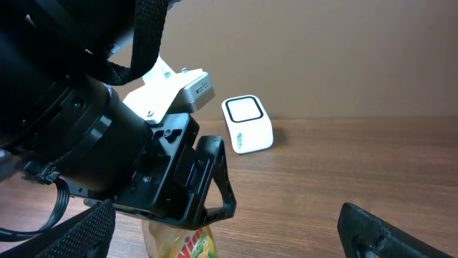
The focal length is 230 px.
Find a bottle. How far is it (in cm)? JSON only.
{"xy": [172, 243], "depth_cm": 18.7}
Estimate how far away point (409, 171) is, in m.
0.377
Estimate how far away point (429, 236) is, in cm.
27.4
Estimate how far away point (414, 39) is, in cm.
47.0
